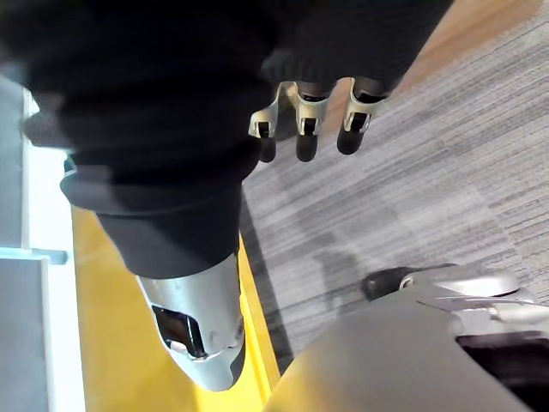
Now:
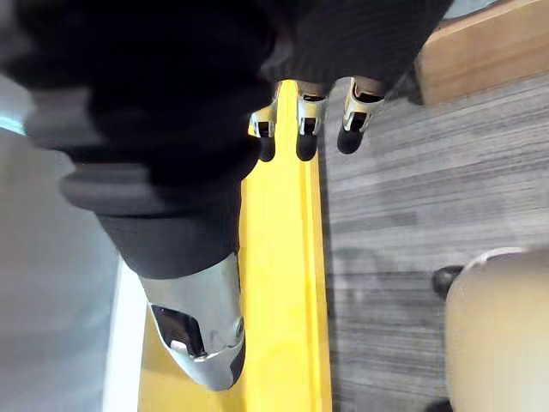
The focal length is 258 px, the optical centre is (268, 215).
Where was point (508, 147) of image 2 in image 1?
[385, 159]
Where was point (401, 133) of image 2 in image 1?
[302, 165]
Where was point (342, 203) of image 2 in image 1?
[270, 238]
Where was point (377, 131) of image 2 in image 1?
[283, 167]
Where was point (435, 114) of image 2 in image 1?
[323, 144]
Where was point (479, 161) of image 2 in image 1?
[367, 176]
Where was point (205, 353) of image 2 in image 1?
on the gripper
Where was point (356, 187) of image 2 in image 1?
[278, 220]
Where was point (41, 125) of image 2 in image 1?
on the gripper
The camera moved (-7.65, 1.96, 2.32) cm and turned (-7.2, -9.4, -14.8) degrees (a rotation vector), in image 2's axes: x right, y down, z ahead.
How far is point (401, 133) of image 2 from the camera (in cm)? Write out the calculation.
Same point in image 1: (302, 165)
Lens distortion: small
Without the rotation = (302, 165) rotated by (7.2, 9.4, 14.8) degrees = (365, 145)
Shift in x = 365 - 401 = -36 px
Pixels from centre = 365 - 268 = 97 px
Depth = (focal length * move right - pixels from centre * move ahead) / shift = (258 * (-7.65) - 97 * 2.32) / (-36) = (-1973.7 - 225.04) / (-36) = -2198.74 / (-36) = 61.1 cm
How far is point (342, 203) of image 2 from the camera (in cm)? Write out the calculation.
Same point in image 1: (270, 238)
Lens distortion: small
Without the rotation = (270, 238) rotated by (7.2, 9.4, 14.8) degrees = (310, 211)
Shift in x = 310 - 342 = -32 px
Pixels from centre = 310 - 268 = 42 px
Depth = (focal length * move right - pixels from centre * move ahead) / shift = (258 * (-7.65) - 42 * 2.32) / (-32) = (-1973.7 - 97.44) / (-32) = -2071.14 / (-32) = 64.7 cm
